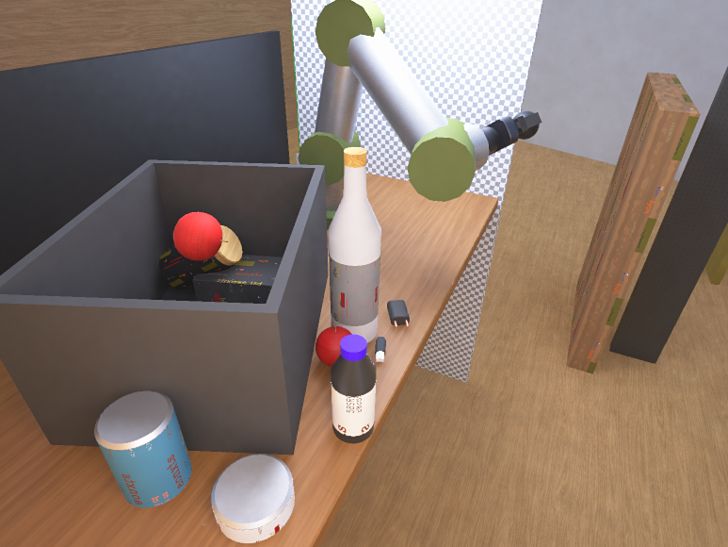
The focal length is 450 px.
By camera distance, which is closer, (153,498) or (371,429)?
(153,498)

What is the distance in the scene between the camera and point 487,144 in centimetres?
78.0

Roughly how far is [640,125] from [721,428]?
3.272 feet

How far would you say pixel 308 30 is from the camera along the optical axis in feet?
3.939

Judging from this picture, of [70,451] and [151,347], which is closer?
[151,347]

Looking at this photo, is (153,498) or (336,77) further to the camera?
(336,77)

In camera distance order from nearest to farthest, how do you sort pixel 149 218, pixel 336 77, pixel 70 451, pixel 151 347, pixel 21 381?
pixel 151 347, pixel 21 381, pixel 70 451, pixel 149 218, pixel 336 77

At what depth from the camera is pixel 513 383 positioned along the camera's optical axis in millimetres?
1584

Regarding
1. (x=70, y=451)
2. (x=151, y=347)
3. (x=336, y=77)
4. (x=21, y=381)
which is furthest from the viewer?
(x=336, y=77)

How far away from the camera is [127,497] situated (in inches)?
19.18

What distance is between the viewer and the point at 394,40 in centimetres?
111.9

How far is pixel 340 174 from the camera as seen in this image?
0.967 metres

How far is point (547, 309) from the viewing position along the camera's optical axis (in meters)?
1.939

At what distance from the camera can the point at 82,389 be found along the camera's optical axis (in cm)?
50.2

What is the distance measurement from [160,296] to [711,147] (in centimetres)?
147.9

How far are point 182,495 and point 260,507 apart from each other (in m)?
0.109

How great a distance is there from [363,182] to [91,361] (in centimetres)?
37.4

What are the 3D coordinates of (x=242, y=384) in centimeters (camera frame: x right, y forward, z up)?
(-13.0, 48.7, -11.9)

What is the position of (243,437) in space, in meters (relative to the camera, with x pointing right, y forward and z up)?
(-0.143, 0.537, -0.194)

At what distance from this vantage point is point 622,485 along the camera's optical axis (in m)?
1.270

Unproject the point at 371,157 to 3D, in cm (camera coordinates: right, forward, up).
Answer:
(2.2, 130.6, 33.6)

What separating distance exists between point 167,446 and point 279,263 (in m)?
0.386

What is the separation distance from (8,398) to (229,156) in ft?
2.500
